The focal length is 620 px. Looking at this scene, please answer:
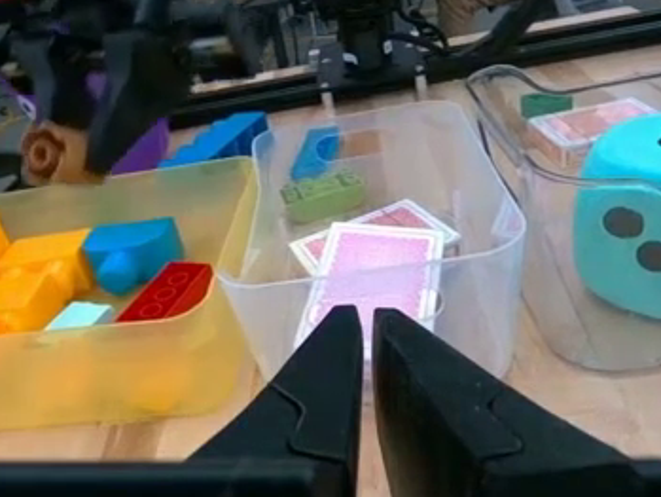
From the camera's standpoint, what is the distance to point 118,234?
438mm

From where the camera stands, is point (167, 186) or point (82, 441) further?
point (167, 186)

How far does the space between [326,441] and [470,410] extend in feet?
0.06

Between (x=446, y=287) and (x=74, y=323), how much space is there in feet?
0.79

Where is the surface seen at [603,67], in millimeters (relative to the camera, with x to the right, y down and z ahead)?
(292, -194, 658)

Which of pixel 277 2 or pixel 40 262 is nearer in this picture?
pixel 40 262

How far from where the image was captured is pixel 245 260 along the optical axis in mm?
329

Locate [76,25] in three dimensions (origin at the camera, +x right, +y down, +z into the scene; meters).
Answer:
(-0.149, -0.131, 0.351)

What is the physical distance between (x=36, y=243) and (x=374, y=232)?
0.26m

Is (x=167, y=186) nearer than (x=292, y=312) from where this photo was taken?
No

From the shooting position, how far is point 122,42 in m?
0.33

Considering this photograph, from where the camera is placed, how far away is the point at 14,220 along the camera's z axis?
460mm

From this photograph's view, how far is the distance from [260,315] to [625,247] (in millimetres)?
159

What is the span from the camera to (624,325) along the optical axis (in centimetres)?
28.8

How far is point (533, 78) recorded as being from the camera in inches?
26.09

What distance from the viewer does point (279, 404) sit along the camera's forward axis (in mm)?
70

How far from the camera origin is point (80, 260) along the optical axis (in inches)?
16.92

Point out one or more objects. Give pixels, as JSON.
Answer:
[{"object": "pink-backed cards", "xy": [370, 258]}]
